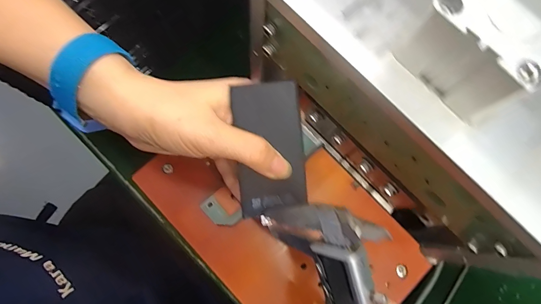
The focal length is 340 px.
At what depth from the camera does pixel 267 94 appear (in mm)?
210

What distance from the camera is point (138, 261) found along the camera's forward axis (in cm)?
54.0

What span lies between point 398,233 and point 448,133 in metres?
0.141

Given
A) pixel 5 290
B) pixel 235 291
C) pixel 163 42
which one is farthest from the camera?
pixel 163 42

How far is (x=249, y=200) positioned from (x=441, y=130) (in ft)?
0.391

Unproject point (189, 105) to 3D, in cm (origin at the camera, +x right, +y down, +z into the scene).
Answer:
(-4.9, -2.8, 20.1)

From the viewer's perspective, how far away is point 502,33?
0.136m

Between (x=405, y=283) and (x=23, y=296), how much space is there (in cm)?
27.7

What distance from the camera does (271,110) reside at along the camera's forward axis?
8.36 inches

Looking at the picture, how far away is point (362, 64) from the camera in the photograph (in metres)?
0.176

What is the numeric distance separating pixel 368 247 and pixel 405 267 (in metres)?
0.034

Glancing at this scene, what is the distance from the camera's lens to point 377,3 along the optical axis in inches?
7.09

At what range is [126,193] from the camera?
561mm

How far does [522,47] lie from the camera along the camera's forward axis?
13.4cm

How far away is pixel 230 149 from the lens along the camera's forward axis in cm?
19.5

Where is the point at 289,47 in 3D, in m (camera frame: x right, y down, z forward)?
(0.013, -0.069, 0.222)

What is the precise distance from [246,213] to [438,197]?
122 mm

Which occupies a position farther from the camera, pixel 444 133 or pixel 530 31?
pixel 444 133

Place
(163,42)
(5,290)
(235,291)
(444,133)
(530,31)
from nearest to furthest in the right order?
(530,31), (444,133), (5,290), (235,291), (163,42)

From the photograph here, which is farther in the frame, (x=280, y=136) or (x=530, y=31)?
(x=280, y=136)

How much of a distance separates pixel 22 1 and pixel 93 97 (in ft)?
0.259

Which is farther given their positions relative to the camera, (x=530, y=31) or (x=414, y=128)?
(x=414, y=128)

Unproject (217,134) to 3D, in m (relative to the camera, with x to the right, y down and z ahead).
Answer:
(-0.030, -0.010, 0.192)
